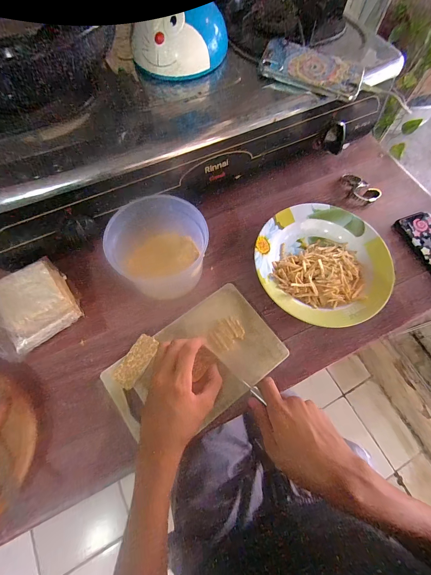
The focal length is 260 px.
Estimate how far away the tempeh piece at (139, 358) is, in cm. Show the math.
Edges: (153, 337), (119, 385)
Actual size across the view ~ 8.6 cm
Apparent size = sqrt((153 - 119)**2 + (385 - 337)**2) = 59 px
Distance = focal length * actual size / apparent size = 260 * 8.6 / 59 = 37.9 cm
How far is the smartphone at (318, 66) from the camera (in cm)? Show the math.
Edges: (262, 54), (361, 85)
Actual size across the view ~ 15.6 cm
Apparent size = sqrt((361 - 262)**2 + (85 - 54)**2) = 104 px
Distance = focal length * actual size / apparent size = 260 * 15.6 / 104 = 39.0 cm
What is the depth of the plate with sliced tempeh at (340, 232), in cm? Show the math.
Edges: (255, 265), (394, 265)
Actual size across the view ~ 23.4 cm
Apparent size = 394 - 255 = 139 px
Distance = focal length * actual size / apparent size = 260 * 23.4 / 139 = 43.8 cm
